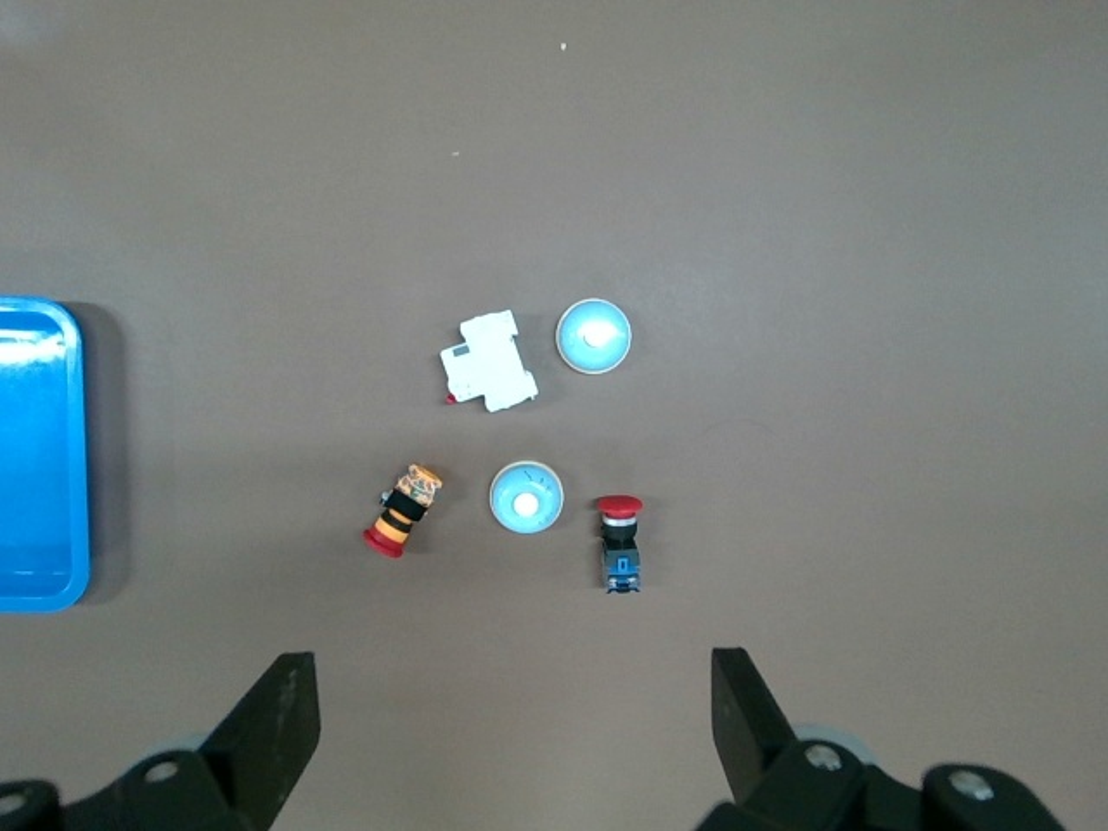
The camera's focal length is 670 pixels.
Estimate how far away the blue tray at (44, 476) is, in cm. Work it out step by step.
Actual span ~ 25.9 cm
Edges: (45, 300), (45, 610)
Span in the image = 610 - 300 = 310 px
Depth = focal length * actual span / span in the image = 670 * 25.9 / 310 = 56.0 cm
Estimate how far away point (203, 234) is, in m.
0.57
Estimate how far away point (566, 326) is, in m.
0.56
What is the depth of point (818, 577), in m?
0.61
